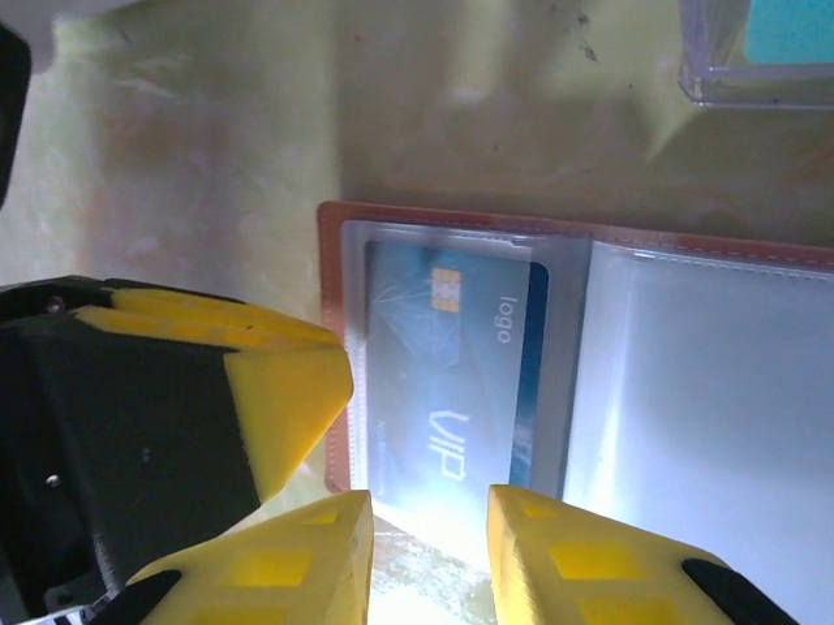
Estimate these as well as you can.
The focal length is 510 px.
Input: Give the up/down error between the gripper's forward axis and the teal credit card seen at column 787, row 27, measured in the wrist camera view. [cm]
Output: up 8.0
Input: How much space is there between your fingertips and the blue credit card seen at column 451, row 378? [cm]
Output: 4.6
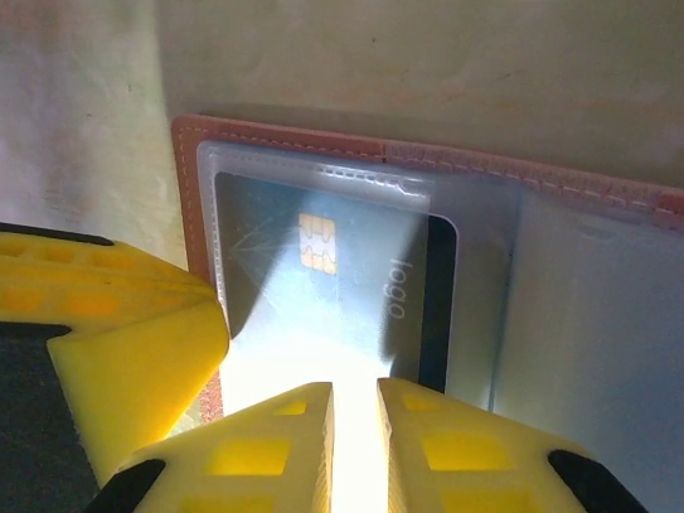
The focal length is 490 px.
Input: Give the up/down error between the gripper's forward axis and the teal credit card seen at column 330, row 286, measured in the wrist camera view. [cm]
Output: up 1.6
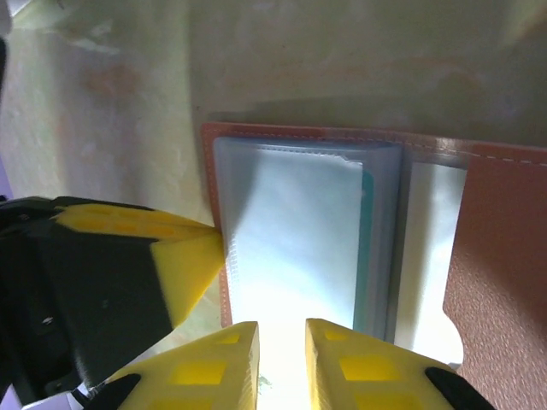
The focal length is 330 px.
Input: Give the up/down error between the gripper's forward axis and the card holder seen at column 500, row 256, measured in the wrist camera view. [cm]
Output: up 2.9
